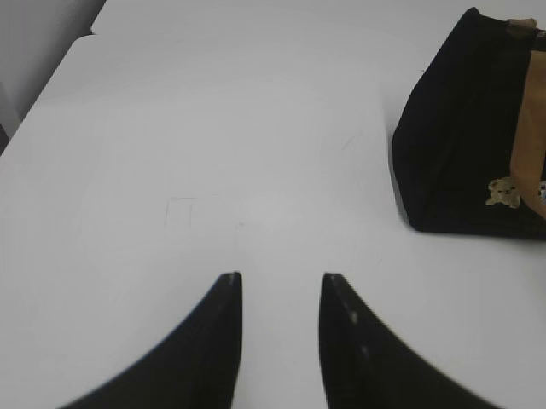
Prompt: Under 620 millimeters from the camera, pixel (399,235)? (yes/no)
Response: yes

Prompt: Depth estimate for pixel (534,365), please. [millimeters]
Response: 317 millimeters

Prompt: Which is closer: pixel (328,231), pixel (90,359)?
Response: pixel (90,359)

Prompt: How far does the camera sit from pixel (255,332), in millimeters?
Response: 325 millimeters

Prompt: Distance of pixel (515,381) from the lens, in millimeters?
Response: 309 millimeters

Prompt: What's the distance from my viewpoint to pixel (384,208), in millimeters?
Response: 412 millimeters

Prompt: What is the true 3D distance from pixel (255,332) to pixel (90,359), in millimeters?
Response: 121 millimeters

